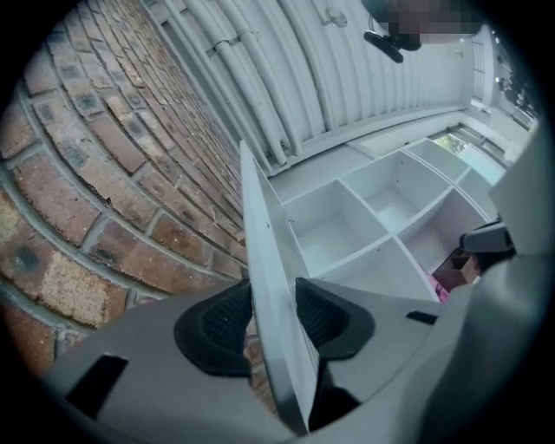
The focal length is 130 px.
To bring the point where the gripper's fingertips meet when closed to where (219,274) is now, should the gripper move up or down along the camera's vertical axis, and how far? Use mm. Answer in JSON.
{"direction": "down", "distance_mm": 50}

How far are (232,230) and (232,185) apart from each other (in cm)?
23.6

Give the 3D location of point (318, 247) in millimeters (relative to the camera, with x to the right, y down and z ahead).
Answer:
(206, 137, 619)

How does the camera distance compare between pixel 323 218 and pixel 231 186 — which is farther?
pixel 323 218

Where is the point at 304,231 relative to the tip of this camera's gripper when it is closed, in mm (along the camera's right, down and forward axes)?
(143, 12, 582)

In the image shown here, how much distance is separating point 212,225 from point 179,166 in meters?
0.145

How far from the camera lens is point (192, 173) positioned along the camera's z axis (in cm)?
26.8

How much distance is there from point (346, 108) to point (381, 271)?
5.349ft

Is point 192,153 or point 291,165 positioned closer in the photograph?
point 192,153

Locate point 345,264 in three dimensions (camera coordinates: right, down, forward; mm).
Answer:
(185, 119, 318)

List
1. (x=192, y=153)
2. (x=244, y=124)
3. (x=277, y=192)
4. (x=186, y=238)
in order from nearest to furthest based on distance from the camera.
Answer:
(x=186, y=238) → (x=192, y=153) → (x=244, y=124) → (x=277, y=192)

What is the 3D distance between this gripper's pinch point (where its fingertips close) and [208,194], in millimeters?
288

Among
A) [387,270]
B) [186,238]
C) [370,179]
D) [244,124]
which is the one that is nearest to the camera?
[186,238]

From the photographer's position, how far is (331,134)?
46.90 inches

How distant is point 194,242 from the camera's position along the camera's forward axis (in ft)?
0.661

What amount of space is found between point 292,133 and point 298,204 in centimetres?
64.0

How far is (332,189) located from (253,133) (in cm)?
68.6

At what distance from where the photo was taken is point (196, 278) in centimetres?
17.1

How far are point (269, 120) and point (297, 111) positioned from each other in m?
0.556

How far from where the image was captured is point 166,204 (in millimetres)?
171

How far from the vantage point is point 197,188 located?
0.878 ft

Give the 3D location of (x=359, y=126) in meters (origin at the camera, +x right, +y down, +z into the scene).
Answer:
(0.918, -1.042, 1.124)

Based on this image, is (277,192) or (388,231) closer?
(388,231)

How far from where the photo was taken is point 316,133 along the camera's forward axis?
1.263 meters

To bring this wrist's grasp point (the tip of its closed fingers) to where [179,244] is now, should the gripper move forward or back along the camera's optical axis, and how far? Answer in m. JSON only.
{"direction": "forward", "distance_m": 0.058}

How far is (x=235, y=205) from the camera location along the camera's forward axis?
44.6 centimetres

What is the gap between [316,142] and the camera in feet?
3.909
